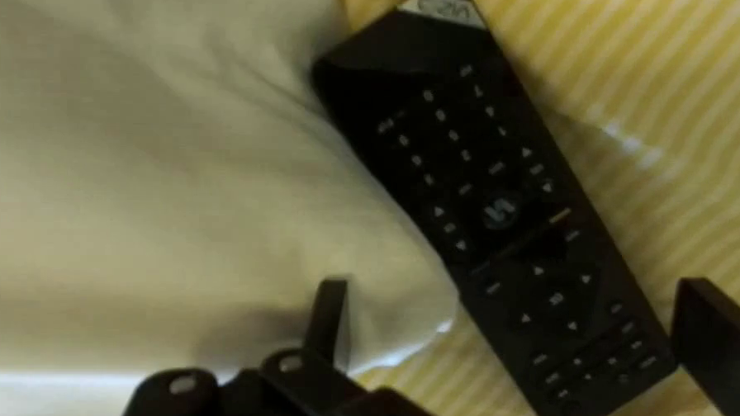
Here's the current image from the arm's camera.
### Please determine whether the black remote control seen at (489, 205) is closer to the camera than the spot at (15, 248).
no

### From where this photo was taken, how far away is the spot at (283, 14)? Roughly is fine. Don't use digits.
eighteen centimetres

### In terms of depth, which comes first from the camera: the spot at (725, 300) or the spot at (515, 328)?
the spot at (725, 300)

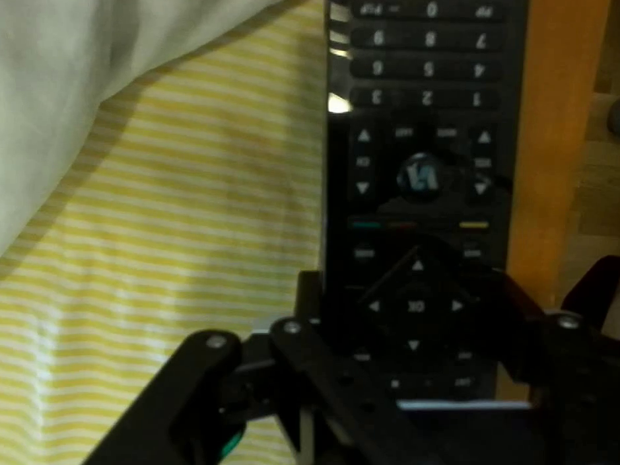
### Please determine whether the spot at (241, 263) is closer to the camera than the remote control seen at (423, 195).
no

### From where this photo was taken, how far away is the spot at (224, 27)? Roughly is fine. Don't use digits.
twenty-two centimetres

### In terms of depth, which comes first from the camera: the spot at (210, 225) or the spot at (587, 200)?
the spot at (210, 225)

